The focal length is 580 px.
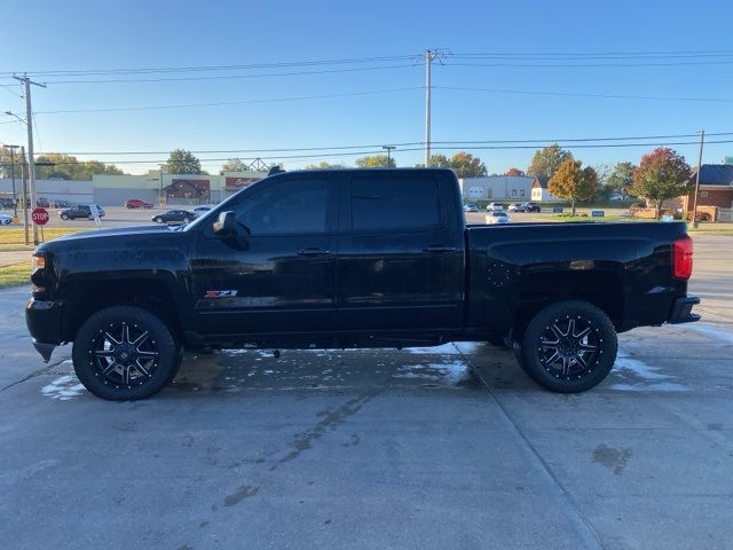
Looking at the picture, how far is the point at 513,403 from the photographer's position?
5.10 m

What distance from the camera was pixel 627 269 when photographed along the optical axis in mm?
5207

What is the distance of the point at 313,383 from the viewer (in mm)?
5707

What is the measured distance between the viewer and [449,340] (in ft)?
17.9

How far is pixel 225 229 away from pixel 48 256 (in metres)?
1.57

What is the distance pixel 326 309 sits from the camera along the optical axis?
5125 mm

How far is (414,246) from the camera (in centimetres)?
511

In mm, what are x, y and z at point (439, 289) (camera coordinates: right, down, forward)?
(646, 127, 5168)

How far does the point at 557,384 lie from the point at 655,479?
163cm

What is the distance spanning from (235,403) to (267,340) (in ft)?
2.02

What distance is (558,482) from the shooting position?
364 centimetres

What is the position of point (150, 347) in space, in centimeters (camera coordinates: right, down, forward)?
(-192, 65, 517)

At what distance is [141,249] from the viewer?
500cm

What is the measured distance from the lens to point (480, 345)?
7.24m

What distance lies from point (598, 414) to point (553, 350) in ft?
2.34

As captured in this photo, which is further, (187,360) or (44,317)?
(187,360)

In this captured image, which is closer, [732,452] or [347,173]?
[732,452]

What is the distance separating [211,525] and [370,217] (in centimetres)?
289

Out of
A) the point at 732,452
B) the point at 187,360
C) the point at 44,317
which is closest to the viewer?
the point at 732,452

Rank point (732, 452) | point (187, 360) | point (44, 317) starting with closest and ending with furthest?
point (732, 452)
point (44, 317)
point (187, 360)

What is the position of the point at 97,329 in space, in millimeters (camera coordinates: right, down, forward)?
(-2345, 475, 5078)

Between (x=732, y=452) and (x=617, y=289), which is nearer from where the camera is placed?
(x=732, y=452)

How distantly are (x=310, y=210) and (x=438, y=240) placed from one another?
1.16 metres
